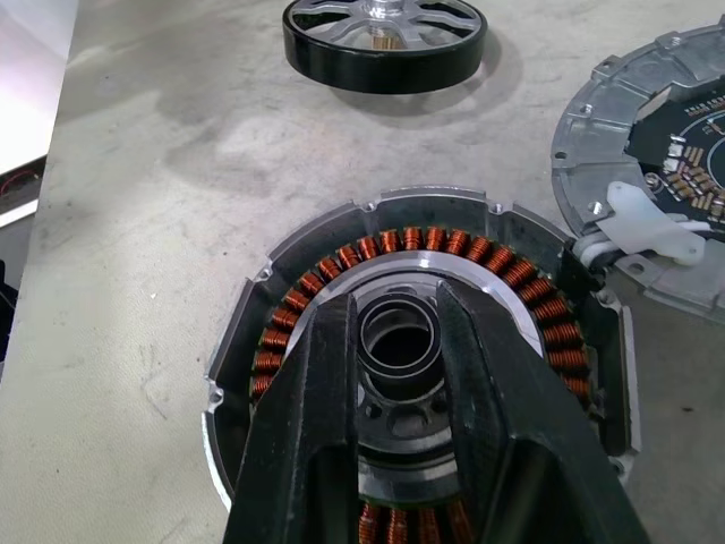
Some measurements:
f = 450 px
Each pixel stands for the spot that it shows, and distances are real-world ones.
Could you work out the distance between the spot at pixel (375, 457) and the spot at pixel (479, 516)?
0.031 meters
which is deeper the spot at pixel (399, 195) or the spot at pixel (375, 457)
The spot at pixel (399, 195)
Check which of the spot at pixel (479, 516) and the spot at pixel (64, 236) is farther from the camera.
The spot at pixel (64, 236)
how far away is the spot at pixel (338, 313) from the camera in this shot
0.086 meters
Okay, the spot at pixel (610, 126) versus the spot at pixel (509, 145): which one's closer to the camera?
The spot at pixel (610, 126)
